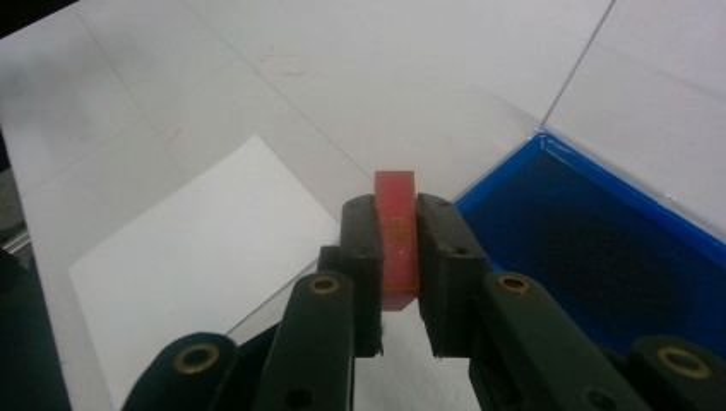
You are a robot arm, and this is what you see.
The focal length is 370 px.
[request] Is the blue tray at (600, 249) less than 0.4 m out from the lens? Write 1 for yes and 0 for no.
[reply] 1
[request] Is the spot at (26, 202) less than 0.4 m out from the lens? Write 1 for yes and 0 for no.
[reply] 1
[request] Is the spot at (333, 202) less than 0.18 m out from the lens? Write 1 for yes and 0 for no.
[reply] 0
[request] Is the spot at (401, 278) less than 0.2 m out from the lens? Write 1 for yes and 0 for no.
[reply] 1
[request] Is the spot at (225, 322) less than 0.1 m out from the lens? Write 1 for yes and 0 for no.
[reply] 0
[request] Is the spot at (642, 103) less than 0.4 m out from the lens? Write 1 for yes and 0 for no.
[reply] 1
